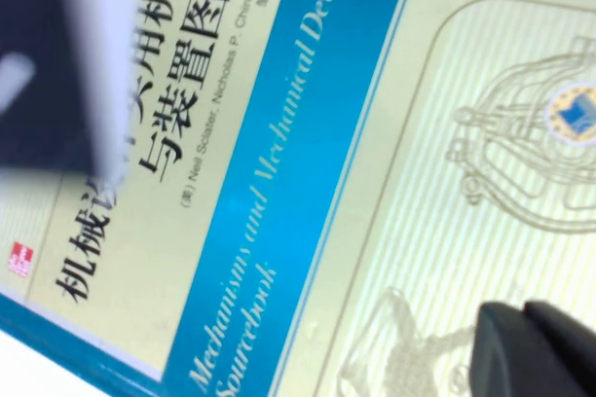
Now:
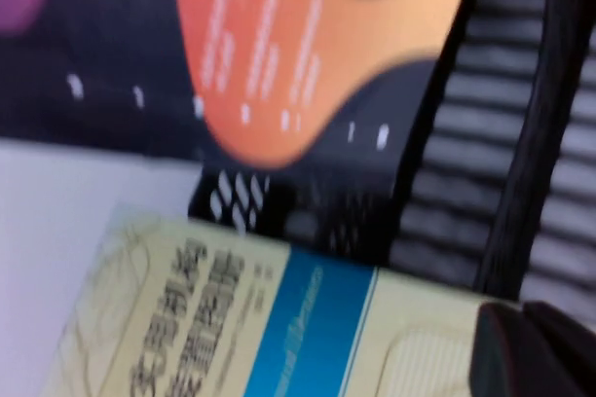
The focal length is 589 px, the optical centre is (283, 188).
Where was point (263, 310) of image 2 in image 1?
[269, 2]
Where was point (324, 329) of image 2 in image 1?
[347, 17]
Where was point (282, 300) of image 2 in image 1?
out of view
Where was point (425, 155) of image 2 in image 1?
out of view
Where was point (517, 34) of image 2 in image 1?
out of view
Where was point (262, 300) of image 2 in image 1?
out of view
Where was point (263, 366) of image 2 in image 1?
[269, 69]
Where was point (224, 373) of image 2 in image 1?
[223, 80]
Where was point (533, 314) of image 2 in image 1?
on the gripper
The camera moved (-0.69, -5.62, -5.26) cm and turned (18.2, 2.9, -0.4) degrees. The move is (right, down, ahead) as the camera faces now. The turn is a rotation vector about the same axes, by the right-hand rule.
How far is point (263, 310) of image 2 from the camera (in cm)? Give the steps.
In image 1: (269, 2)
Lens distortion: small
Corrected for the turn = (269, 2) rotated by (-18.2, -2.9, 0.4) degrees = (241, 195)
Disparity in y = 195 - 310 = -115 px
Pixels from centre = 195 - 188 = 7 px
Depth = (focal length * move down - pixels from centre * move ahead) / disparity = (589 * (-5.62) - 7 * (-5.26)) / (-115) = (-3310.18 - (-36.82)) / (-115) = -3273.36 / (-115) = 28.5 cm
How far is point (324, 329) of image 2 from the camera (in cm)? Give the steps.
In image 1: (347, 17)
Lens distortion: small
Corrected for the turn = (347, 17) rotated by (-18.2, -2.9, 0.4) degrees = (315, 209)
Disparity in y = 209 - 329 = -120 px
Pixels from centre = 209 - 188 = 21 px
Depth = (focal length * move down - pixels from centre * move ahead) / disparity = (589 * (-5.62) - 21 * (-5.26)) / (-120) = (-3310.18 - (-110.46)) / (-120) = -3199.72 / (-120) = 26.7 cm
